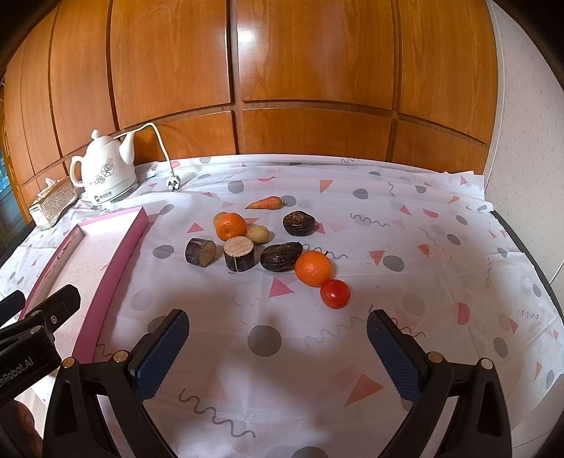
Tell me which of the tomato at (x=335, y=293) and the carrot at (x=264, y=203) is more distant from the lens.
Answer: the carrot
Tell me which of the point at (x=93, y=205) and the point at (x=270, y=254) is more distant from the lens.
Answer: the point at (x=93, y=205)
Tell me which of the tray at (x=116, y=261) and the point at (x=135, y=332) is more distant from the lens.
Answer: the tray at (x=116, y=261)
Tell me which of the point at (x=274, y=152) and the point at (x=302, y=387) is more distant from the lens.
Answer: the point at (x=274, y=152)
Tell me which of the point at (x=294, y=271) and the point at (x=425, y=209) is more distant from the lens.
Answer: the point at (x=425, y=209)
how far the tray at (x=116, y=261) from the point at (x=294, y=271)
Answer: ~22.7 centimeters
